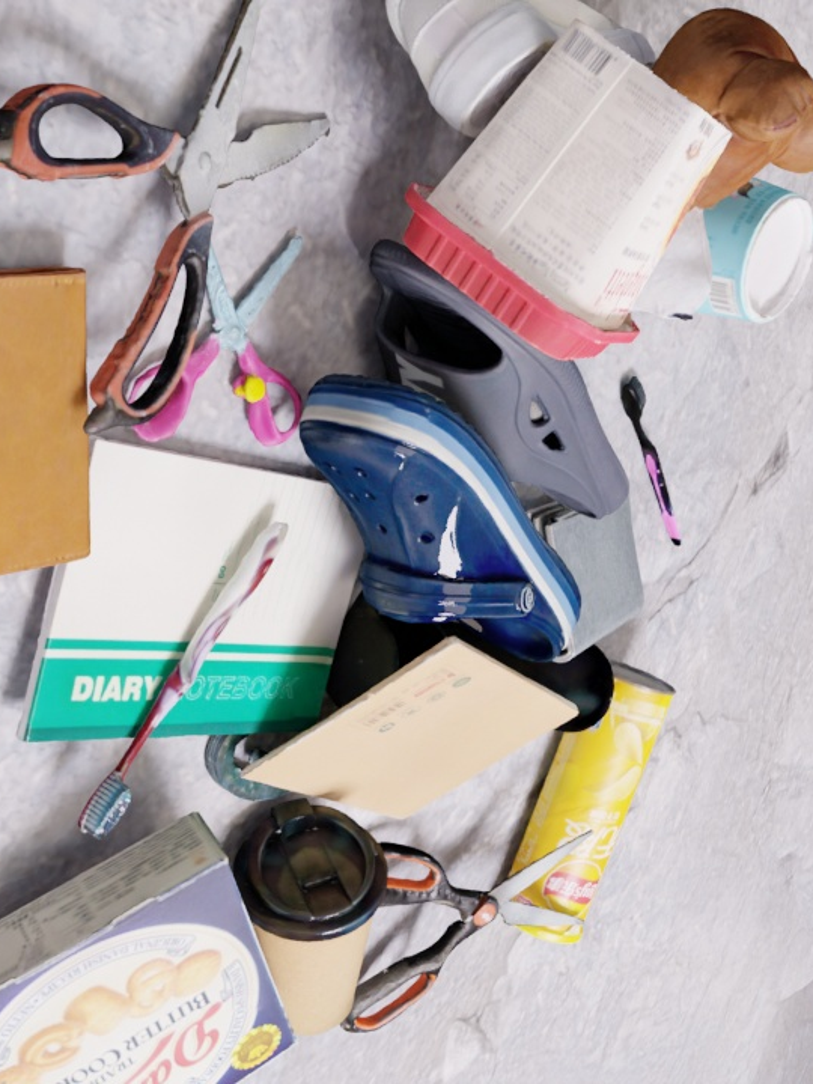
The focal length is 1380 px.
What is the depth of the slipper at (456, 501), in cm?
75.5
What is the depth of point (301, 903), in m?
0.802
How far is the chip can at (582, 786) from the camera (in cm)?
106.8
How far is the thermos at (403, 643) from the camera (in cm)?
89.9
